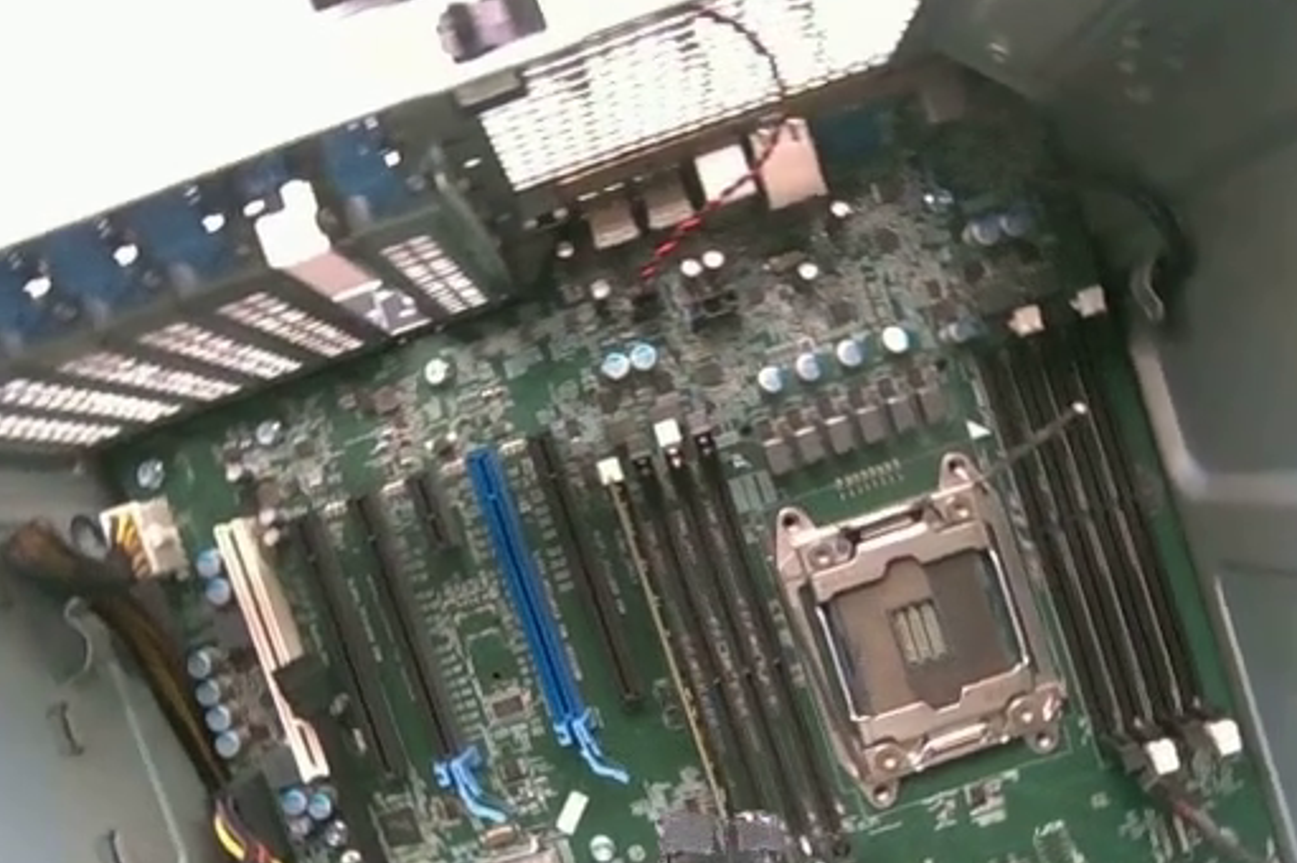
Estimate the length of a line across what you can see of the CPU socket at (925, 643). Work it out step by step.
True size ≈ 8.3 cm
Edge pixels: (882, 511), (962, 755)
Size in pixels = sqrt((962 - 882)^2 + (755 - 511)^2) = 257 px
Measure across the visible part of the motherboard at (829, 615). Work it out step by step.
True size ≈ 30.5 cm
Edge pixels: (281, 811), (1163, 496)
Size in pixels = sqrt((1163 - 281)^2 + (811 - 496)^2) = 937 px
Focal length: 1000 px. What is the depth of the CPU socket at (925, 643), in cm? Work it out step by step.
Distance = focal length * true size / size in pixels = 1000 * 8.3 / 257 = 32.3 cm
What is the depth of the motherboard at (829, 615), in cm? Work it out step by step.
Distance = focal length * true size / size in pixels = 1000 * 30.5 / 937 = 32.6 cm
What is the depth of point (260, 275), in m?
0.22
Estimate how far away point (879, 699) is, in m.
0.33
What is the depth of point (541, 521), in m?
0.33
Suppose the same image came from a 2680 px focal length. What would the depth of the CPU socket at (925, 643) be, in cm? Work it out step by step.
Distance = focal length * true size / size in pixels = 2680 * 8.3 / 257 = 86.6 cm
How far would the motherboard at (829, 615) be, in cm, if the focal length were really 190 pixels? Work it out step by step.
Distance = focal length * true size / size in pixels = 190 * 30.5 / 937 = 6.2 cm
